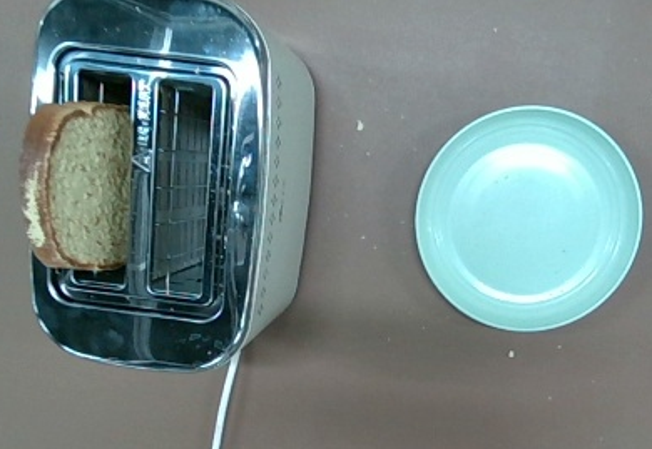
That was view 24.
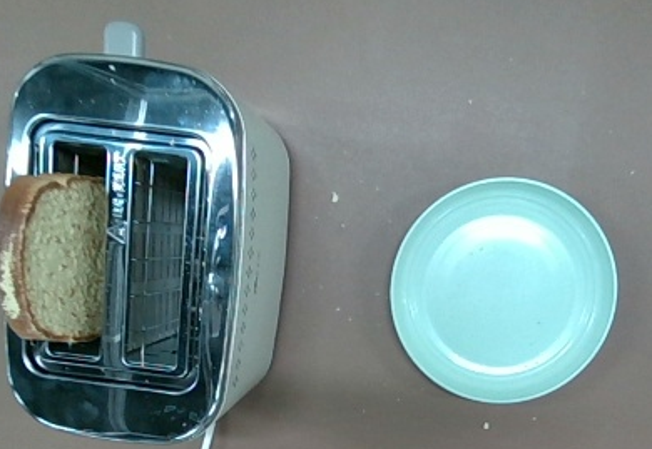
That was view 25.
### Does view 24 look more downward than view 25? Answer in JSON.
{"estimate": "yes"}

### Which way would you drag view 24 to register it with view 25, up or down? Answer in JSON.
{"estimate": "down"}

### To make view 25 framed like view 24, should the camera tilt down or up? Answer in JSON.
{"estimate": "down"}

